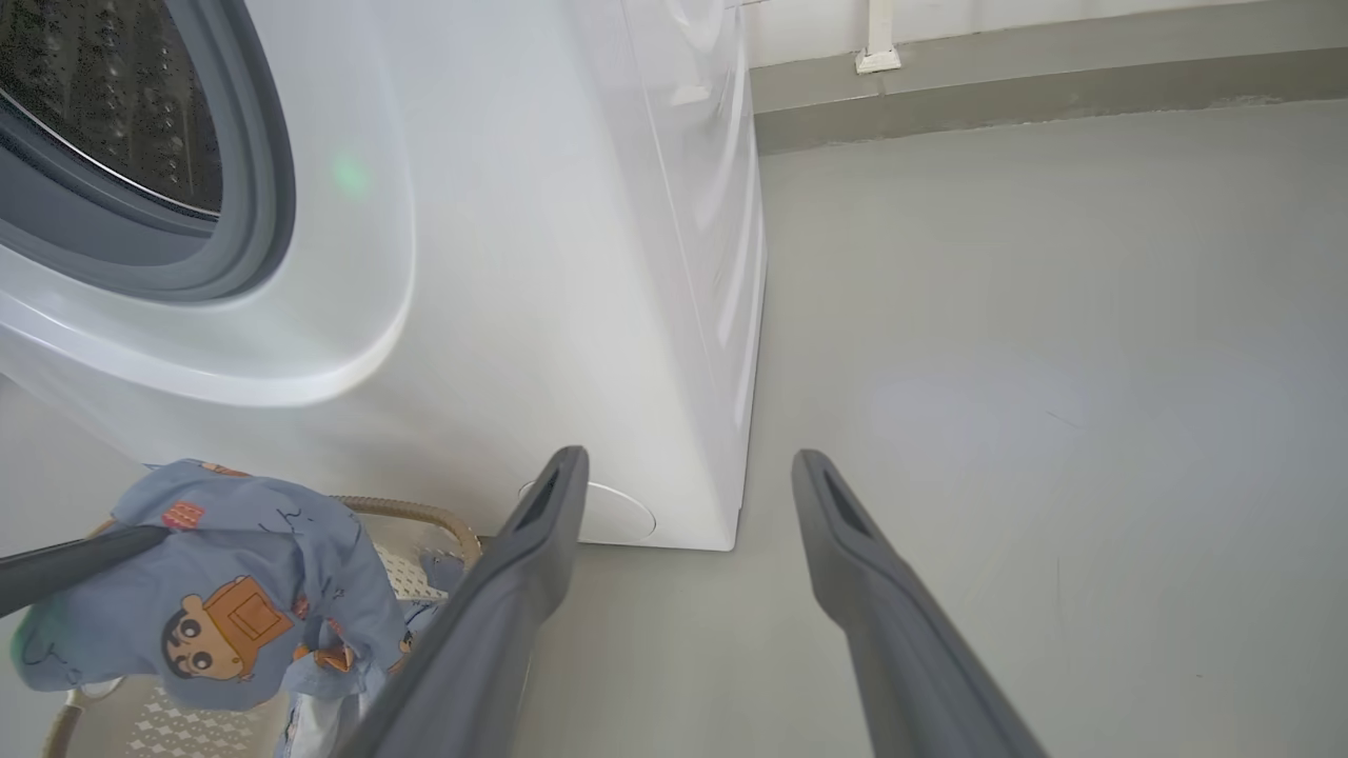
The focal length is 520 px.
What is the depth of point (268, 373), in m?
0.350
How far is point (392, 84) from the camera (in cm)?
17.1
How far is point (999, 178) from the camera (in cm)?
69.6
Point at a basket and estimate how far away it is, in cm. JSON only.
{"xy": [119, 719], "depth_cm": 33.8}
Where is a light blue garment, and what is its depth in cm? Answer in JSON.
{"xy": [264, 580], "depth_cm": 25.2}
